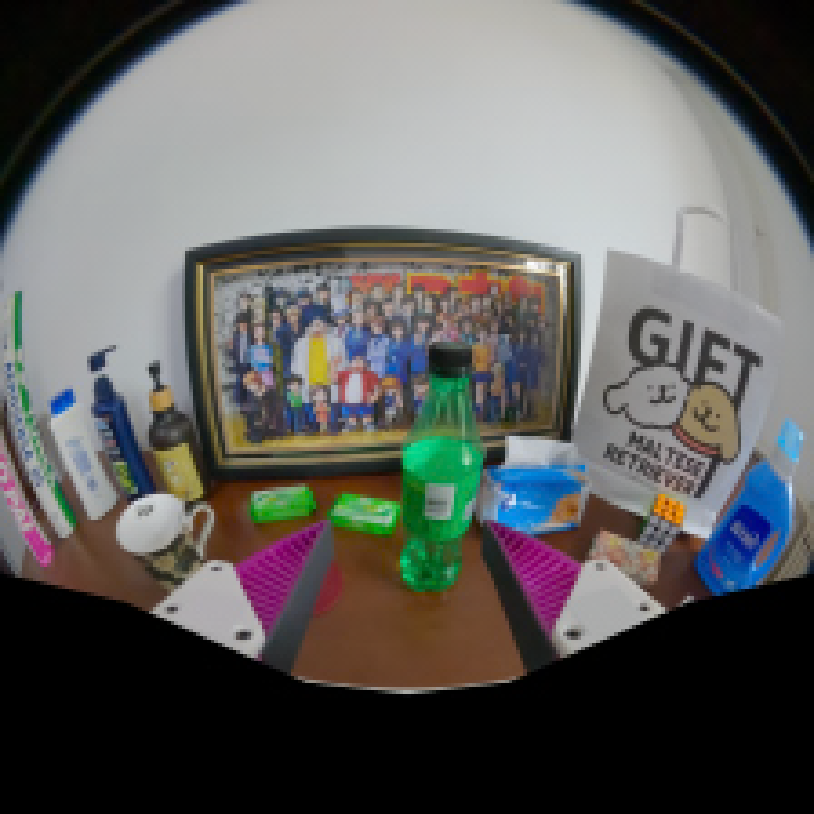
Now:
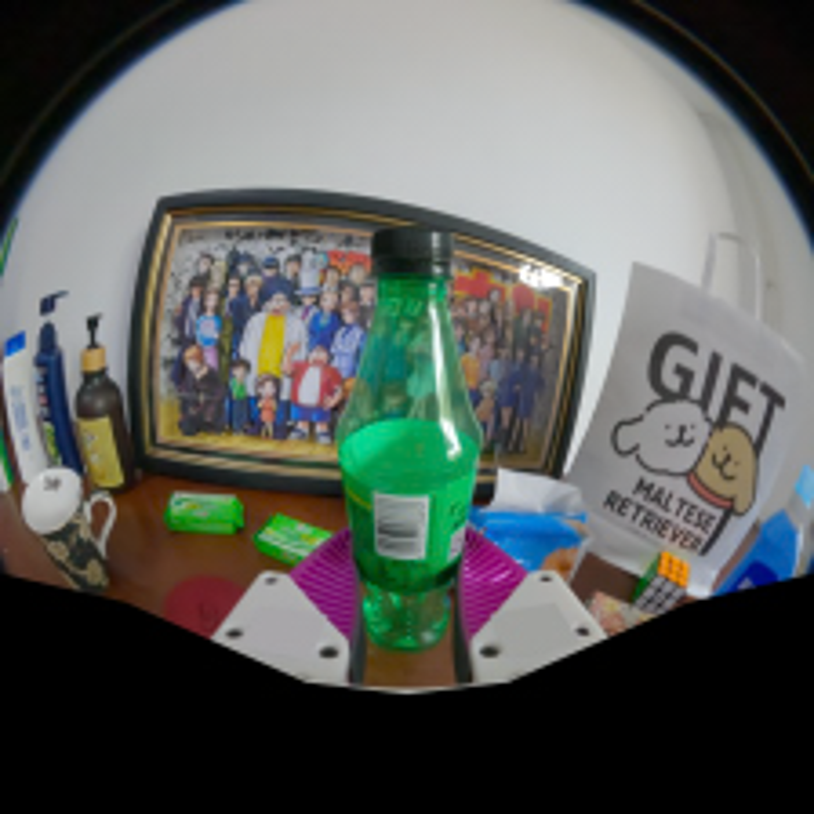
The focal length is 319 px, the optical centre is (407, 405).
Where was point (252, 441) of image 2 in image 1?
[311, 439]
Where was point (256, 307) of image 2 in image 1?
[299, 332]
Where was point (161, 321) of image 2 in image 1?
[215, 355]
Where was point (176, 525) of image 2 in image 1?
[261, 517]
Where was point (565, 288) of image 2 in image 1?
[555, 273]
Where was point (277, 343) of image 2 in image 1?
[322, 359]
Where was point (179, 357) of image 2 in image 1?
[239, 383]
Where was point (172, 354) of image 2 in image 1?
[230, 380]
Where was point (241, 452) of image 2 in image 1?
[303, 449]
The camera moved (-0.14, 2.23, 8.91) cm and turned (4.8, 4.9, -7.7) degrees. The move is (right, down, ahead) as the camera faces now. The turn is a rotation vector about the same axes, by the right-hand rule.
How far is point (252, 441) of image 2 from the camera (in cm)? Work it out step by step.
Match in image 1: (311, 439)
Lens distortion: too large to triangulate
Depth by eye ≈ 34.6 cm
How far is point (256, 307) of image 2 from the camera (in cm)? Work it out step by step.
Match in image 1: (299, 332)
Lens distortion: too large to triangulate
Depth by eye ≈ 31.6 cm
